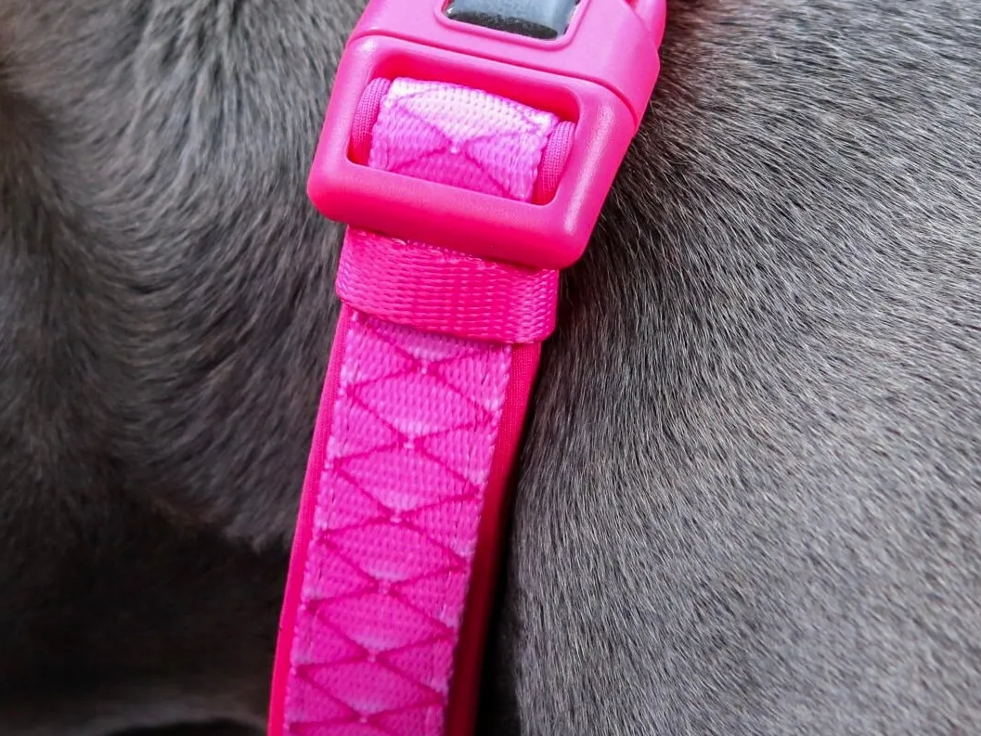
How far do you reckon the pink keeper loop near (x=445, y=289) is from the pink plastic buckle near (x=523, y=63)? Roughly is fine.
3 cm
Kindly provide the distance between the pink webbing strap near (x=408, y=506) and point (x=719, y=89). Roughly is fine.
8 cm
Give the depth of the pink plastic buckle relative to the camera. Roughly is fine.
34 cm
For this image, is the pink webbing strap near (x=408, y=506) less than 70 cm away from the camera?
yes
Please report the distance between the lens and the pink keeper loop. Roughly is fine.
34 cm
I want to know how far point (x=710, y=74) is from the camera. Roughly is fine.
37 cm
